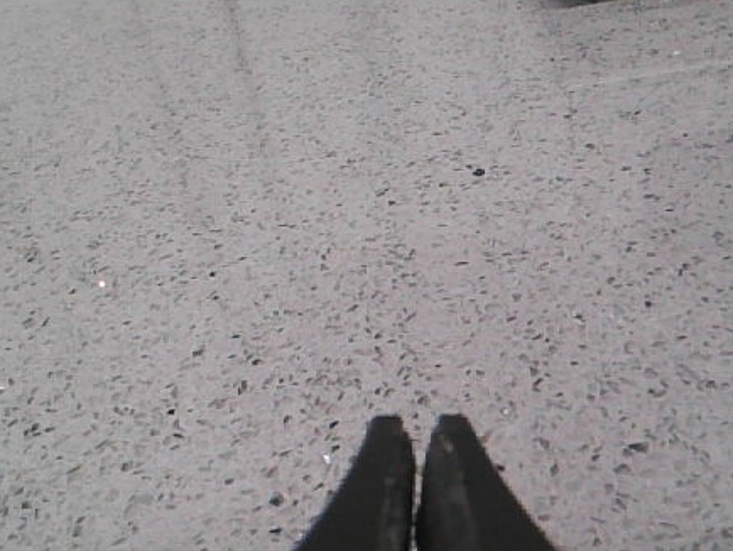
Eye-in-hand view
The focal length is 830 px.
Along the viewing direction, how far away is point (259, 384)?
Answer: about 205mm
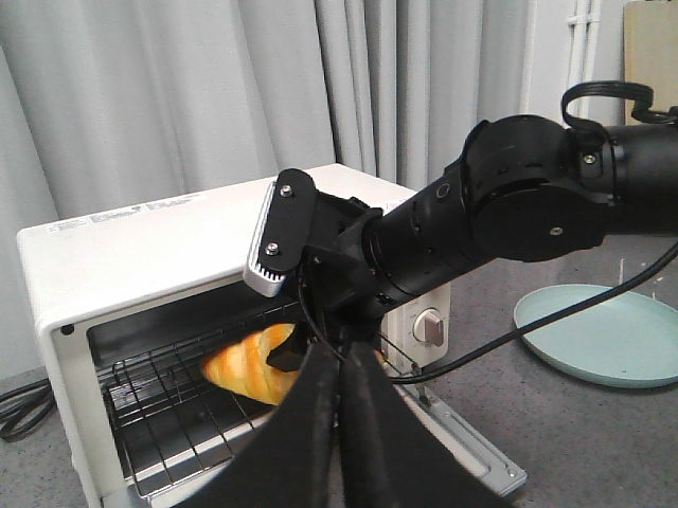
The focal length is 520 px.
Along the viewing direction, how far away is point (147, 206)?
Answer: about 518mm
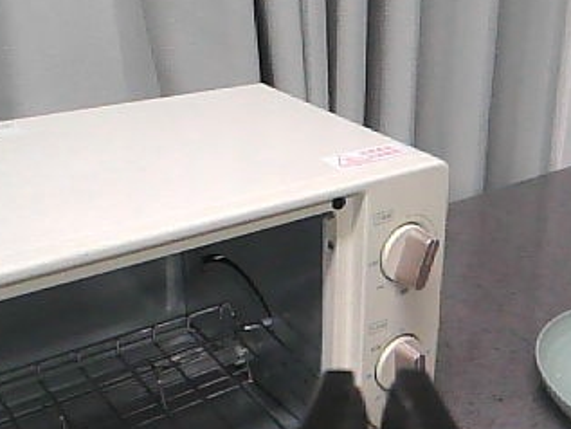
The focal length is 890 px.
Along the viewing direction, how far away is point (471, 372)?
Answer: about 658mm
